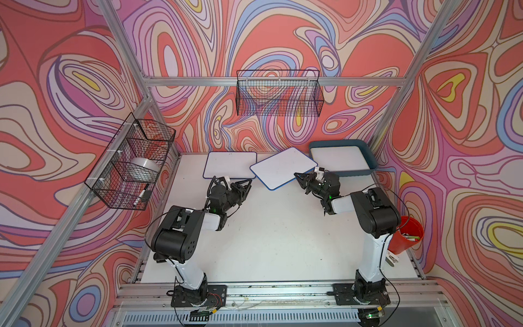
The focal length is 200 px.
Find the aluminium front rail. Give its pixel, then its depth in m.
(130, 297), 0.759 m
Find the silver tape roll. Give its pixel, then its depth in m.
(146, 169), 0.708 m
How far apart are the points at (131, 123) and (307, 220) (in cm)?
86.8
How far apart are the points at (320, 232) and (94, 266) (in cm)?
85.0
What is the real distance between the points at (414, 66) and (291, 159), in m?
0.663
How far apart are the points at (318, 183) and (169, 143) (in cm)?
65.6
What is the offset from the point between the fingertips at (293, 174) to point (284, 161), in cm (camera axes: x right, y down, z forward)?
-3.3, -6.9, 9.5
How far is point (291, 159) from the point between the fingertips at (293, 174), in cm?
12.8
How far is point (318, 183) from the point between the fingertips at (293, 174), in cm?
13.6
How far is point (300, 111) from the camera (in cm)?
104.5
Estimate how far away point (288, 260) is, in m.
0.842
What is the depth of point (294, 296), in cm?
75.7
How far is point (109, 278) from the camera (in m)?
0.717
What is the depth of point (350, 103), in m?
1.031
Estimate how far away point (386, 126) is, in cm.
108.6
